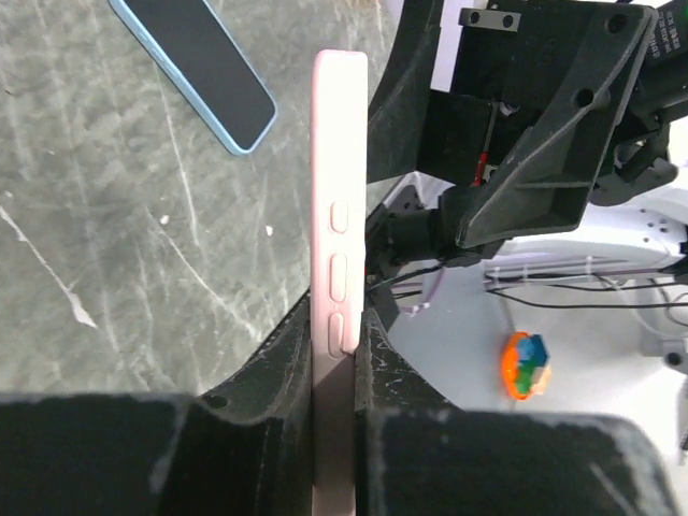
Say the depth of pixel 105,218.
~30.7 cm
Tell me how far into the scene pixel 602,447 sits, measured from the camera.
~3.2 cm
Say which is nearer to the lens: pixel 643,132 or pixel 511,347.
pixel 643,132
